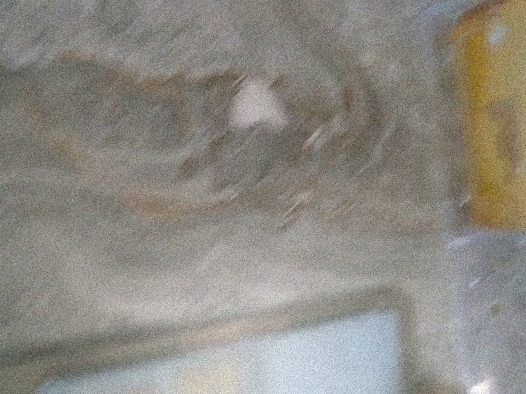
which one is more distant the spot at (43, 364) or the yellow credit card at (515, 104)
yellow credit card at (515, 104)
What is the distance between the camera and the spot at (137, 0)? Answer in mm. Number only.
172
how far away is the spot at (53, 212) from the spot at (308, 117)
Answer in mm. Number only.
98
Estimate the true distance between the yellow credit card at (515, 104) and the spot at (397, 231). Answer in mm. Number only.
64
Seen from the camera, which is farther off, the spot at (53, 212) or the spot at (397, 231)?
spot at (397, 231)
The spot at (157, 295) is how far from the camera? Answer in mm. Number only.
170
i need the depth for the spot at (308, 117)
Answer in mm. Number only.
205
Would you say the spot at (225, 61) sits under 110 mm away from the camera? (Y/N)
N
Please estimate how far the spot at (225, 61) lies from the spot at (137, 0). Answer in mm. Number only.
35
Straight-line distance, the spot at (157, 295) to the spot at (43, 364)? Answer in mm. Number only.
39
